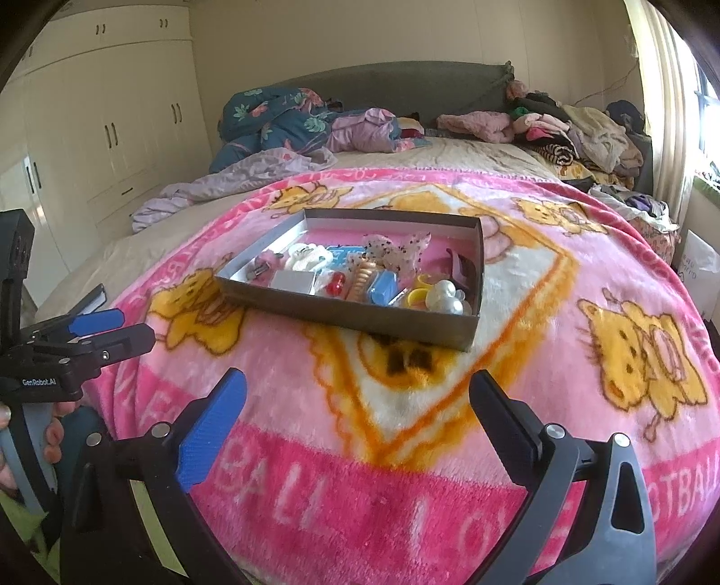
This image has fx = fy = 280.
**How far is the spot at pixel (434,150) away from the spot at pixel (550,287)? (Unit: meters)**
1.080 meters

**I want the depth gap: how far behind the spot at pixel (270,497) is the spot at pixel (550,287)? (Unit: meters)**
0.119 meters

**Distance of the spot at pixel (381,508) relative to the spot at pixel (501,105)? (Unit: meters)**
2.210 meters

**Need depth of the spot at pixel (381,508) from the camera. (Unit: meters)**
0.146 meters

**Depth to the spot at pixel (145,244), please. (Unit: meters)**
0.687 meters

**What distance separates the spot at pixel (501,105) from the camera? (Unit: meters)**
1.423 meters

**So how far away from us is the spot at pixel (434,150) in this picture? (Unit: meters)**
1.122 meters

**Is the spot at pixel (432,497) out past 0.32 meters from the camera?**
nope

